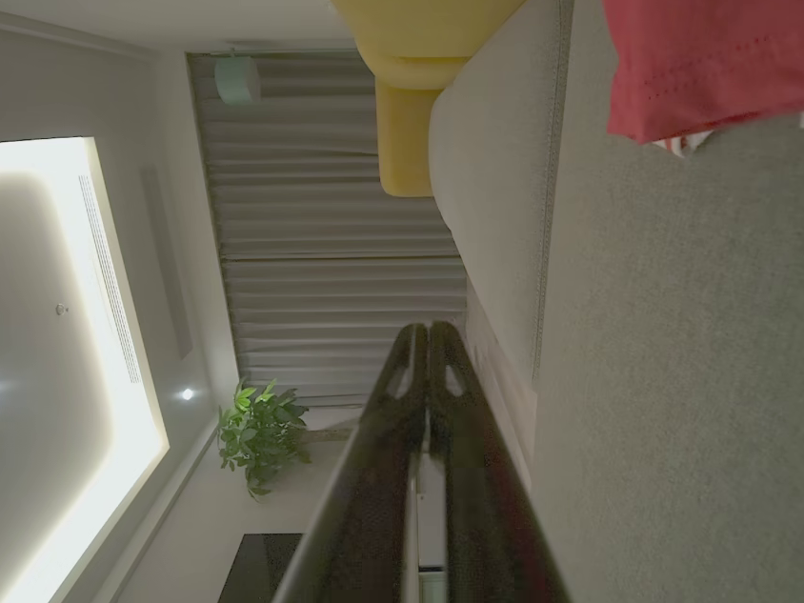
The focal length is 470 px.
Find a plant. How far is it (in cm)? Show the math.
Position in the image: (259, 422)
Endpoints: (222, 464), (301, 405)
Span in pixels = √((301 − 222)² + (464 − 405)²) = 99 px
Actual span ≈ 74.8 cm
Depth = focal length × actual span ÷ span in pixels = 470 × 74.8 ÷ 99 = 355.1 cm
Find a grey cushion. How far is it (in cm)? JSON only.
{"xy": [496, 115], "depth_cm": 69.8}
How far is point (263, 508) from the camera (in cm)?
317.8
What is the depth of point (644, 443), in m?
0.23
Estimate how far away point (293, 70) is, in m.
3.32
